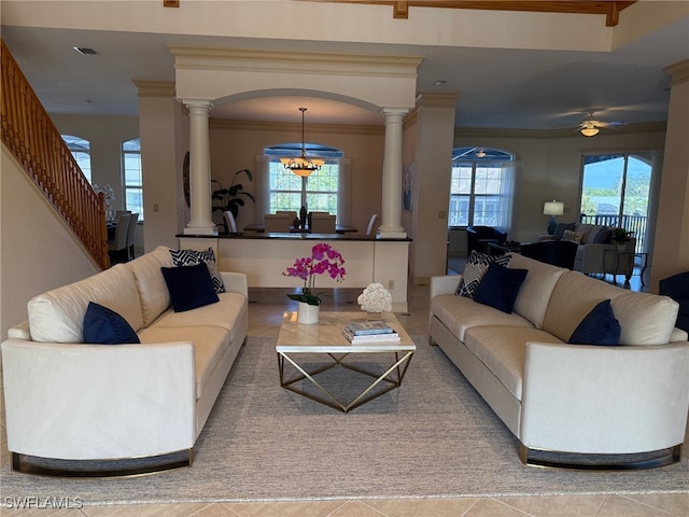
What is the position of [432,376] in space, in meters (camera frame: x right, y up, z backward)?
(0.67, -0.90, -3.56)

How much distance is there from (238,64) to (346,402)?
3.71 meters

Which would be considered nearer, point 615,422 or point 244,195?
point 615,422

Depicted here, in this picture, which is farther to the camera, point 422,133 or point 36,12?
point 422,133

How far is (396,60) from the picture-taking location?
5.00 meters

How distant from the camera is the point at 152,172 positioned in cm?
645

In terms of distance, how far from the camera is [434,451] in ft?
8.25

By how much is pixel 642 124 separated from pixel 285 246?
760cm

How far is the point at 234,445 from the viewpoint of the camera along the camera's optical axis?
2523 millimetres

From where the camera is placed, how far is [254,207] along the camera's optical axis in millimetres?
9742

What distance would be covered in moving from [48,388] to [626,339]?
2.87m

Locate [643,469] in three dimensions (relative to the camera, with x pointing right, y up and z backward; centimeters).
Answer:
(154, -108, -239)

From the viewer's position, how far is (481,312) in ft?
11.7

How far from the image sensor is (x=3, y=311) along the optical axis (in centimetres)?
380

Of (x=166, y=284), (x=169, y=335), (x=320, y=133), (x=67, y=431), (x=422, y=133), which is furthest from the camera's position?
(x=320, y=133)

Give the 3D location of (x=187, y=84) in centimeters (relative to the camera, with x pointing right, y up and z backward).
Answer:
(-166, 184, -491)

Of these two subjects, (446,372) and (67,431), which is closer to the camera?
(67,431)

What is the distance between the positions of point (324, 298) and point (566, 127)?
22.7 ft

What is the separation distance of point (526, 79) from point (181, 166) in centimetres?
479

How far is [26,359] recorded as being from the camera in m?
2.10

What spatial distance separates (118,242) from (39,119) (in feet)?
10.3

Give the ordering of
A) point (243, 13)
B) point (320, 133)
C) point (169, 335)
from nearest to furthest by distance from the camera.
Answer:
point (169, 335) → point (243, 13) → point (320, 133)

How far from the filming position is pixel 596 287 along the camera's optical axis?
3.00 meters
